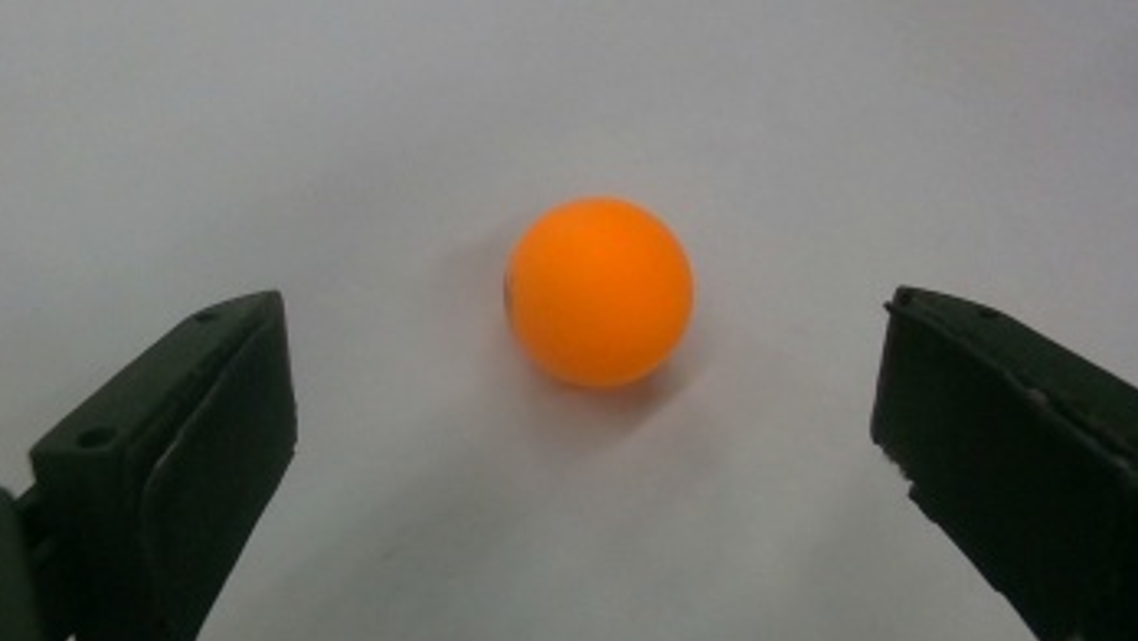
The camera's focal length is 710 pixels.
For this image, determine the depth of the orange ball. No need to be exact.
14 cm
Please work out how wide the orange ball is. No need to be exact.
4 cm
